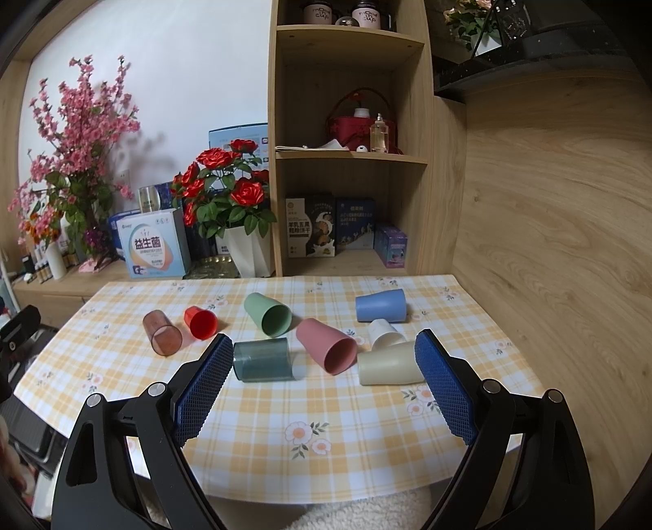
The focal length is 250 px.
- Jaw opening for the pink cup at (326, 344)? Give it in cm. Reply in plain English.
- The physical width of the pink cup at (326, 344) comes out to 6.4 centimetres.
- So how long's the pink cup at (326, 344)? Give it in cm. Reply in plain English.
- The span of the pink cup at (326, 344) along its longest direction is 12.2 centimetres.
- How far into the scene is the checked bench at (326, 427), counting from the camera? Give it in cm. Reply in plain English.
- From where the picture was taken, the checked bench at (326, 427) is about 31.2 centimetres away.
